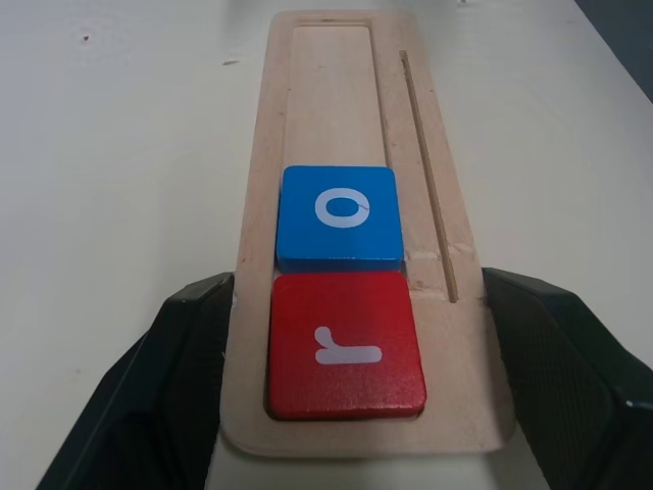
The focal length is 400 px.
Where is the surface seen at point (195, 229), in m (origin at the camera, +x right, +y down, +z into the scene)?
(-0.038, -0.006, 0.118)

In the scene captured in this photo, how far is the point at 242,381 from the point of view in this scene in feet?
0.280

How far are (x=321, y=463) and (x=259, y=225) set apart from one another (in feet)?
0.198

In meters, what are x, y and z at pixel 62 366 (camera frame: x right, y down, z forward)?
(-0.063, 0.028, 0.094)

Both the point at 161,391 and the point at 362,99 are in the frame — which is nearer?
the point at 161,391

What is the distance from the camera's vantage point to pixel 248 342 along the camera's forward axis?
9.0 cm

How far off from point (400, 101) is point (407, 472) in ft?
0.381

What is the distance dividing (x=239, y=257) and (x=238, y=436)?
0.141 ft

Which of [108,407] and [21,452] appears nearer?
[108,407]

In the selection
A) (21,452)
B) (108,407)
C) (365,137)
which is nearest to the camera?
(108,407)

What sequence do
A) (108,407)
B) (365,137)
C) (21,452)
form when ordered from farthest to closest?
(365,137)
(21,452)
(108,407)

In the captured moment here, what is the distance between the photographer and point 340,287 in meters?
0.093

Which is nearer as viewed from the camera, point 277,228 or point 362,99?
point 277,228

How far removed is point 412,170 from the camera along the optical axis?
0.123m

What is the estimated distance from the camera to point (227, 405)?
0.271 feet

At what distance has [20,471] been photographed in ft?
0.269

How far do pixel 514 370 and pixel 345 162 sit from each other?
2.96 inches

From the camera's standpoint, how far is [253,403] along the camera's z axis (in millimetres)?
82

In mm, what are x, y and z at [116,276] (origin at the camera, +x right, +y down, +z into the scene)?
(-57, 7, 109)

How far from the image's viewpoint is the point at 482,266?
10.3cm

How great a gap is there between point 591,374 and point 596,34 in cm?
18.3

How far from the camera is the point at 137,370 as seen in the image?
0.213 feet
